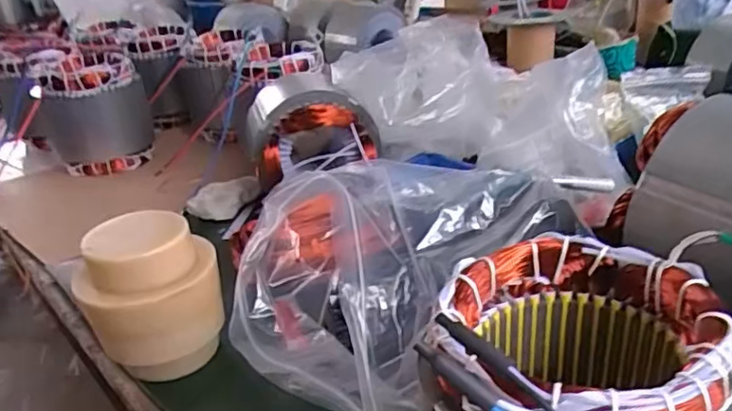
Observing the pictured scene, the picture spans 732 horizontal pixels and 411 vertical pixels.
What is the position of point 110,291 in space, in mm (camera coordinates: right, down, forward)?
(-201, 69, 494)

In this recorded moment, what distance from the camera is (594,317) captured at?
345mm

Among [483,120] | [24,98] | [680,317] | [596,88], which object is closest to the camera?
[680,317]

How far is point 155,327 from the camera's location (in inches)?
19.45

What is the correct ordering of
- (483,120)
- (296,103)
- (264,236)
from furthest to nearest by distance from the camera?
(483,120) → (296,103) → (264,236)

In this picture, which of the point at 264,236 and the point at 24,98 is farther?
the point at 24,98

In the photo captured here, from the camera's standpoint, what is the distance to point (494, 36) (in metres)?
1.256

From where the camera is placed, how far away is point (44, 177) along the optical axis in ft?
3.387

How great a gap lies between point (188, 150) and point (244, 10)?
60.6 cm

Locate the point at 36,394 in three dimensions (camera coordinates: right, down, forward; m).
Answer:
(-0.936, 0.542, 1.763)

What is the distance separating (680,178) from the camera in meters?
0.427

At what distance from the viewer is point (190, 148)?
1048 mm

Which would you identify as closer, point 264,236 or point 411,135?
point 264,236

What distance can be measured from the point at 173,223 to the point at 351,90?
33.0cm

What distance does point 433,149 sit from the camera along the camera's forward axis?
844 mm

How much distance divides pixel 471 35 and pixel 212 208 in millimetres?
393

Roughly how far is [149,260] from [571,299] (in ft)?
1.057

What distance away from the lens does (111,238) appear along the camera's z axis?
1.715 feet

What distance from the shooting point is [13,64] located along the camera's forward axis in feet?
3.521

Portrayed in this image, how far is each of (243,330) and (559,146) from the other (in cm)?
42.4

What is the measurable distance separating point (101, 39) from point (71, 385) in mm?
1029

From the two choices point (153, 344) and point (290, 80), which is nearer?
point (153, 344)

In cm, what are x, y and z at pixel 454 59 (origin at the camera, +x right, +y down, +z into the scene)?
(11.5, -18.5, 81.0)
